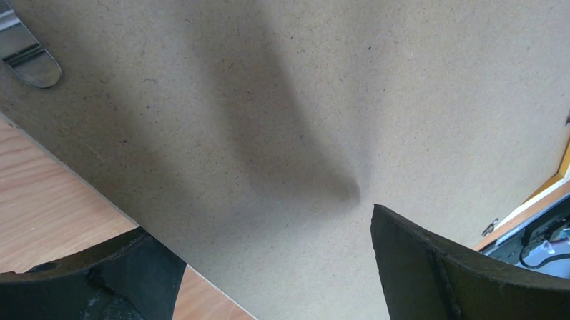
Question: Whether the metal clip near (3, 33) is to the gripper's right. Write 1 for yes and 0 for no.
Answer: 0

